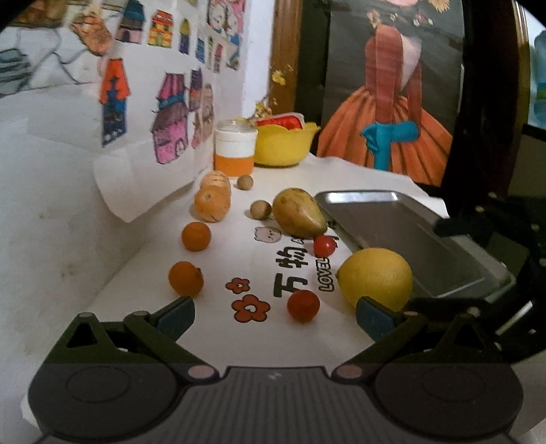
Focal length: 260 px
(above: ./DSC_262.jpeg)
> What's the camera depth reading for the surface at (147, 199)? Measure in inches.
9.4 inches
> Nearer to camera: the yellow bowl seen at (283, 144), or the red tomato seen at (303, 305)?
the red tomato
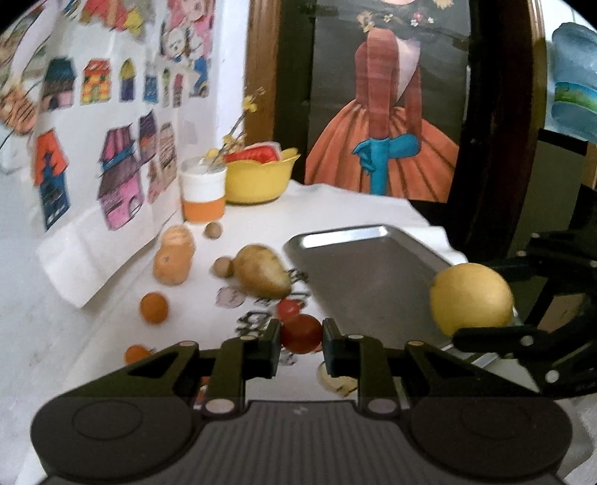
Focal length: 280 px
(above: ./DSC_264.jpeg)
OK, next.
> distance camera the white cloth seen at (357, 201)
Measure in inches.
24.8 inches
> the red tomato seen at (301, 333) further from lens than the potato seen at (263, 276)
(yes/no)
no
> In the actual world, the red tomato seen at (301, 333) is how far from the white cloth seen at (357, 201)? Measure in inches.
21.2 inches
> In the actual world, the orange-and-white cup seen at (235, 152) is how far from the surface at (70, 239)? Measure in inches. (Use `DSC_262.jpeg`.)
13.9 inches
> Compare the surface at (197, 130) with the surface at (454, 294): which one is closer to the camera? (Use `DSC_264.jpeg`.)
the surface at (454, 294)
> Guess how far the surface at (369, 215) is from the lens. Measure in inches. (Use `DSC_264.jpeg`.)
22.0 inches
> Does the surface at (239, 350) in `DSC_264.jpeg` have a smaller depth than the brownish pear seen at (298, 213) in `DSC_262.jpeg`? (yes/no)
yes
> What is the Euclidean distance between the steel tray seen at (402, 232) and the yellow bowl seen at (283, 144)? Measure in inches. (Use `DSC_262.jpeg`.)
12.1 inches
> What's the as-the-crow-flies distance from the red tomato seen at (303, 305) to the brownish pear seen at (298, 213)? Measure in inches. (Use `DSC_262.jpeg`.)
5.0 inches
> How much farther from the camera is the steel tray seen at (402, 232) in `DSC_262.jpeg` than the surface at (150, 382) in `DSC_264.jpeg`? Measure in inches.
10.9 inches
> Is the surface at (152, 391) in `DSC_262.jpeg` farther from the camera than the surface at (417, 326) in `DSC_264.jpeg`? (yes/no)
no
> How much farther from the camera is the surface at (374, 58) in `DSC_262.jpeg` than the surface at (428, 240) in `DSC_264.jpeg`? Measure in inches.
9.9 inches
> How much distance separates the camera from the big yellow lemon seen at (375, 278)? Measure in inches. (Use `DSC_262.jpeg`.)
7.0 inches
